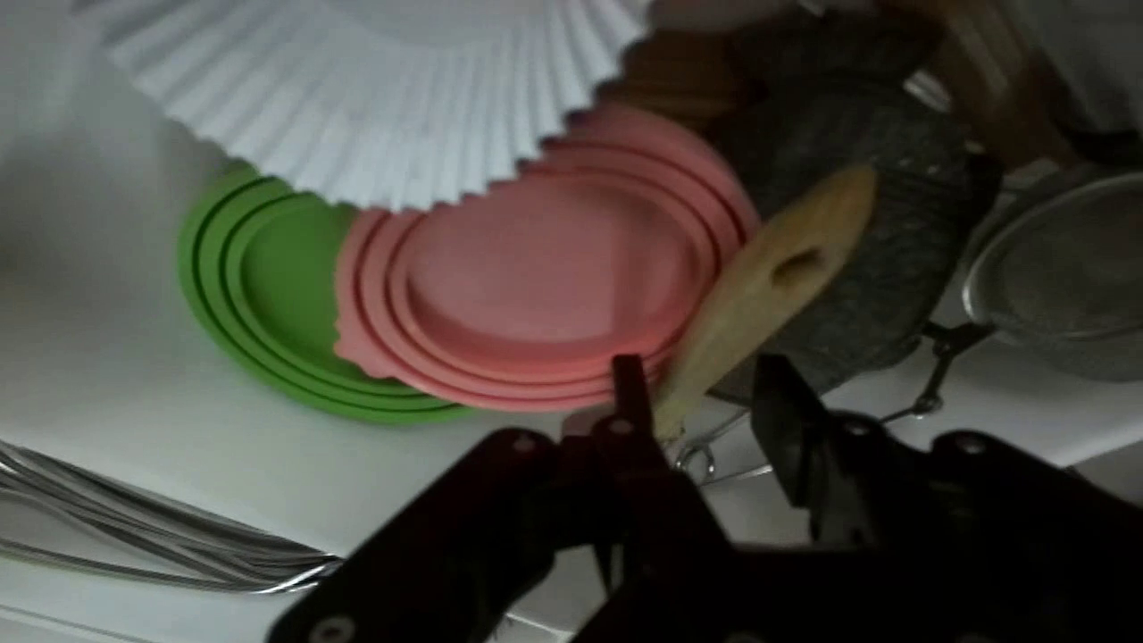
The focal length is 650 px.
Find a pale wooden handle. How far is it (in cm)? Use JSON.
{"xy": [791, 260], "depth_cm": 13.9}
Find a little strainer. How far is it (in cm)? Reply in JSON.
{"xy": [1054, 287], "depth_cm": 13.2}
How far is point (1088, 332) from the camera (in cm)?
13.5
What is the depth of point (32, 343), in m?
0.170
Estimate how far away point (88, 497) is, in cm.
22.2
